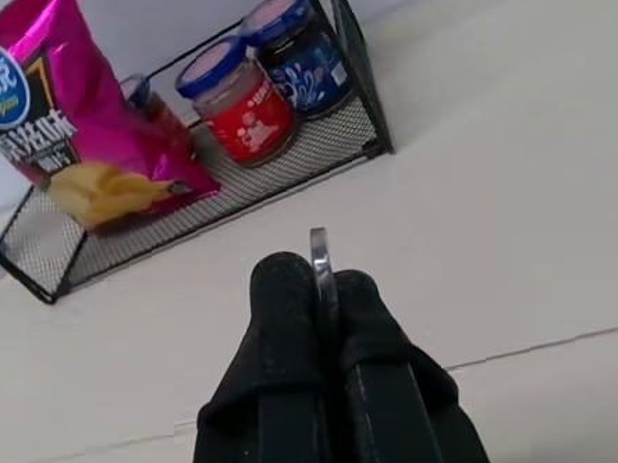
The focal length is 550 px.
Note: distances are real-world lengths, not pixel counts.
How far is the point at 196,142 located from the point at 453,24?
9.32 inches

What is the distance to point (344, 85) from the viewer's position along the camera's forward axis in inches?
16.61

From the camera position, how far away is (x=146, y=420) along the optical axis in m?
0.289

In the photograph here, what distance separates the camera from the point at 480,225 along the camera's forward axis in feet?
0.925

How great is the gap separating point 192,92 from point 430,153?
171 mm

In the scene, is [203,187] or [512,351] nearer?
[512,351]

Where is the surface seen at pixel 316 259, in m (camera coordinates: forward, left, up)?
(0.096, -0.001, -0.005)

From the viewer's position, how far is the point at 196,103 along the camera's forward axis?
39.6cm

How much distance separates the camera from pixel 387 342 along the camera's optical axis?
7.2cm

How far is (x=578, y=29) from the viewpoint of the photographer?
36.9cm

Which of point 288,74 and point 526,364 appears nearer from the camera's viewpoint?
point 526,364

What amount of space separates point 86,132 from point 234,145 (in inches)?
4.19

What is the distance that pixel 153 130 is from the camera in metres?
0.405

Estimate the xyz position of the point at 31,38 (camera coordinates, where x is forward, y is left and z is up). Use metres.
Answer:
(0.341, 0.178, 0.124)

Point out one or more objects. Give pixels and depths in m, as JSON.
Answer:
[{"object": "rack", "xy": [223, 187], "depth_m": 0.435}]

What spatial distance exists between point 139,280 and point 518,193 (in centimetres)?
26.1

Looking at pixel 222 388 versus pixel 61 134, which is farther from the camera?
pixel 61 134

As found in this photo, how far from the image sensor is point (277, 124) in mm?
412
